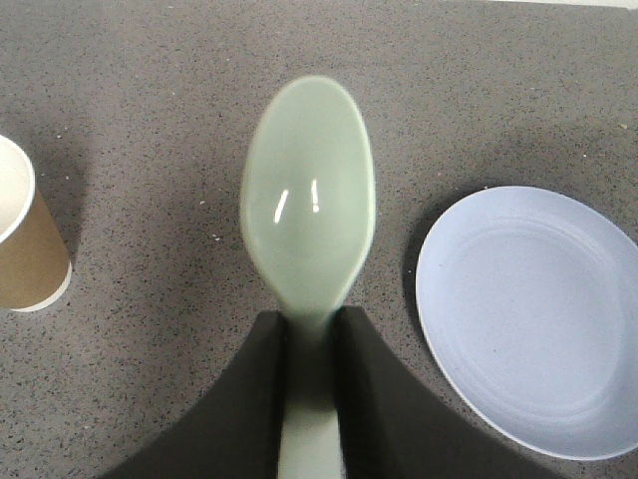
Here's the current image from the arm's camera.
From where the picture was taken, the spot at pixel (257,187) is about 0.12 meters away.
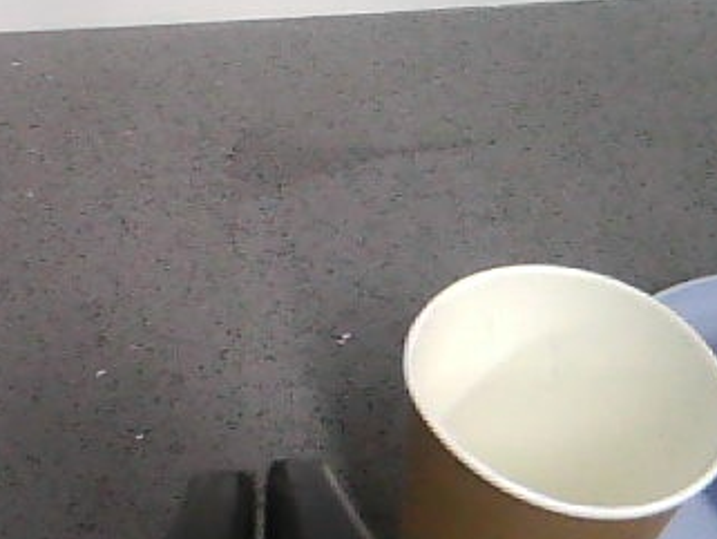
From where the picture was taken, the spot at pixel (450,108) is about 0.61 meters away.
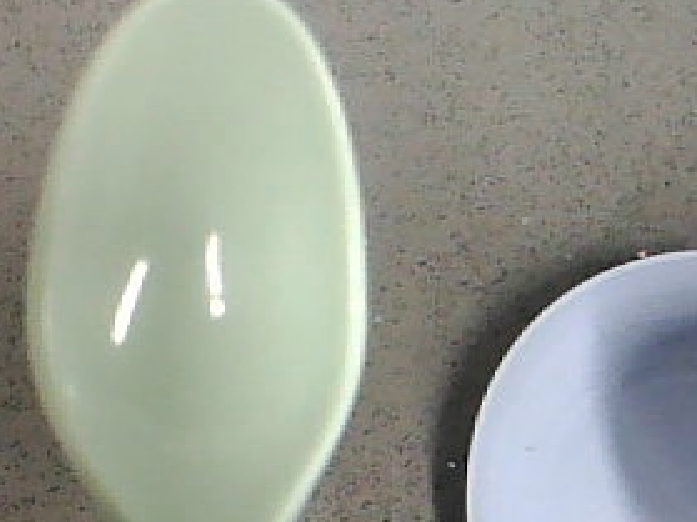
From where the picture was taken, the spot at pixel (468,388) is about 0.44 meters away.
